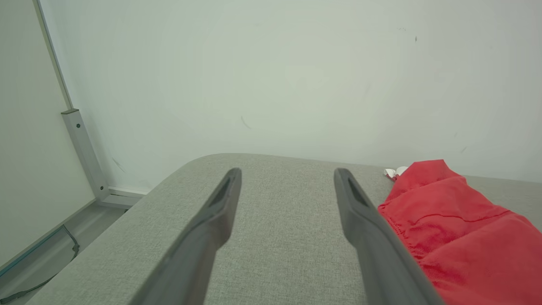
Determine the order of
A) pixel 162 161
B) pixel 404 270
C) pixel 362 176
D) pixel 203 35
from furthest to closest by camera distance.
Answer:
1. pixel 162 161
2. pixel 203 35
3. pixel 362 176
4. pixel 404 270

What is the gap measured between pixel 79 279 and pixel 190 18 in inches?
21.95

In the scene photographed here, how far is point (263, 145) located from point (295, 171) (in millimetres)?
248

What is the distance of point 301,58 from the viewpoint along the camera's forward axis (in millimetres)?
544

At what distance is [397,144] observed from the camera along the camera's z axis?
0.566 meters

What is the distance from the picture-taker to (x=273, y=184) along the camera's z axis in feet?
1.217

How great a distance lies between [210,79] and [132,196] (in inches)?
20.44

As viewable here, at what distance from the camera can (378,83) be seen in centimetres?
52.6

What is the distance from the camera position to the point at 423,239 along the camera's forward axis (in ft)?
0.696

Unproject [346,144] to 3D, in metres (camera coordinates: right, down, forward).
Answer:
(0.197, -0.021, 0.594)

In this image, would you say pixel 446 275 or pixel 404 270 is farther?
pixel 446 275

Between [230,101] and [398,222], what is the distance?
49.7cm

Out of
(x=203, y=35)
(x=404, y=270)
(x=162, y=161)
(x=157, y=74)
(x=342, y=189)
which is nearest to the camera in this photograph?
(x=404, y=270)

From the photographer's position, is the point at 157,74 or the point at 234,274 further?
the point at 157,74

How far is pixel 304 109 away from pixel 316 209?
0.337 metres

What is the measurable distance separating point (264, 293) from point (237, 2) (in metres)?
0.572

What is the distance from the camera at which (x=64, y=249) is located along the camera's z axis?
702 mm

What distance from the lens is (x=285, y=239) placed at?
262 millimetres

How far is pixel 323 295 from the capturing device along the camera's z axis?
0.656ft

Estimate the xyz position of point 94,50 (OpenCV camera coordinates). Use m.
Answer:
(-0.481, -0.278, 0.652)

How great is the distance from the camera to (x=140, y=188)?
2.674 ft

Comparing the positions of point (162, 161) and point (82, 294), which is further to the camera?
point (162, 161)

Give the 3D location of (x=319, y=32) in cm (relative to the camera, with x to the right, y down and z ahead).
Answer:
(10.7, -26.4, 51.7)
